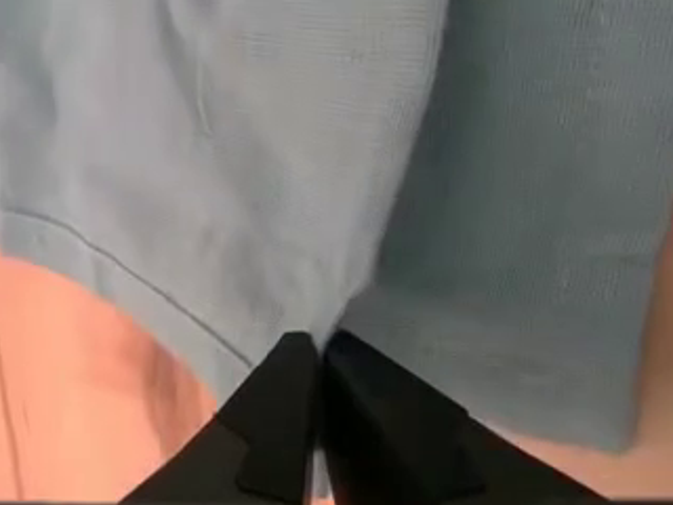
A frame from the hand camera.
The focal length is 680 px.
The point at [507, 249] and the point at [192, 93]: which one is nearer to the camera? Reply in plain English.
The point at [507, 249] is the nearer one.

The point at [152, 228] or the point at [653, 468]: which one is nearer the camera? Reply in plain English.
The point at [653, 468] sits closer.

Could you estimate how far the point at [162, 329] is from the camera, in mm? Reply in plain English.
Close to 159 millimeters.

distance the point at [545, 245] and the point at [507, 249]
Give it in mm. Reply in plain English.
Roughly 6 millimeters in a straight line.

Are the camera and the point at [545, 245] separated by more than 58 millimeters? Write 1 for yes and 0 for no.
1

